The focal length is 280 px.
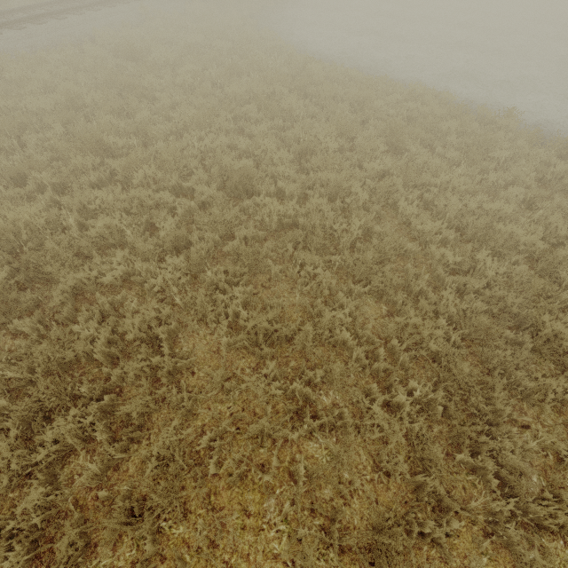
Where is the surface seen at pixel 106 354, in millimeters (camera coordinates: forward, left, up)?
(3873, 2427, -962)

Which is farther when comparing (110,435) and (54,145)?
(54,145)

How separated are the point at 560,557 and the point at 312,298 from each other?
154 inches

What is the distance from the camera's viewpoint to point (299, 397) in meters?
3.76

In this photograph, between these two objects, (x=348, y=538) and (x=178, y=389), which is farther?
(x=178, y=389)

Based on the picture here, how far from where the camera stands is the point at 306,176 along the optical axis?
21.5 ft

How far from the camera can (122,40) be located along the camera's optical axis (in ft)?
35.5

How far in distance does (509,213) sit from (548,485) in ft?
16.1

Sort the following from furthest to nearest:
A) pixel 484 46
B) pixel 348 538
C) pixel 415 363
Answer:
pixel 484 46 > pixel 415 363 > pixel 348 538

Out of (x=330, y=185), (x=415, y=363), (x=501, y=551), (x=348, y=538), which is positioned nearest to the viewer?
(x=348, y=538)

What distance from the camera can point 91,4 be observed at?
43.7ft

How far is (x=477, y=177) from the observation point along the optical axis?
21.9 feet

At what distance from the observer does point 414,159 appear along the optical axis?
23.2 ft

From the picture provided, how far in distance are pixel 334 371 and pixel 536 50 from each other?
72.7 feet

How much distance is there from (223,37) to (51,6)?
845cm

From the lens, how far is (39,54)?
9.46 meters

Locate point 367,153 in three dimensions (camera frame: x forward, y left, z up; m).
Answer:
(6.84, -2.02, 3.15)

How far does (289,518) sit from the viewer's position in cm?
303

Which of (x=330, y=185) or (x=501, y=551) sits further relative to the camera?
(x=330, y=185)

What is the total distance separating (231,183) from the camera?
5.86m

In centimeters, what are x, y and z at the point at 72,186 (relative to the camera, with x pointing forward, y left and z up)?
(622, 463, 213)

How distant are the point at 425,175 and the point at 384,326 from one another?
4141 mm

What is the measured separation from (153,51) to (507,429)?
1480 cm
